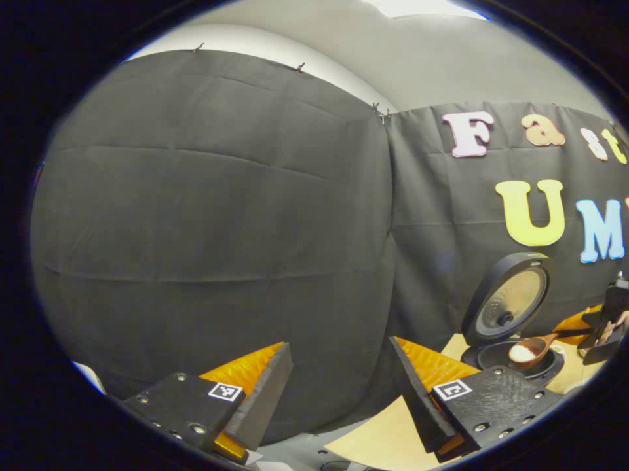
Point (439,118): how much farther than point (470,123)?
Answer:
Approx. 0.145 m.
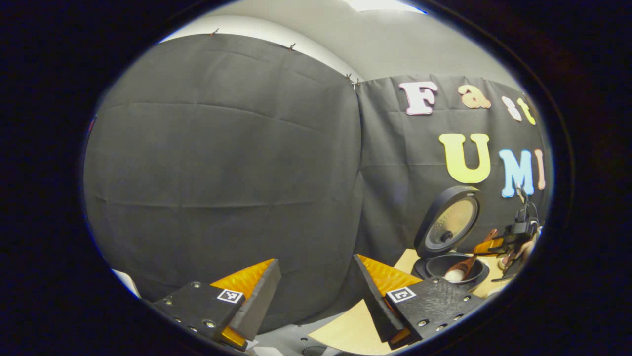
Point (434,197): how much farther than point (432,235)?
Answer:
Approx. 0.344 m.
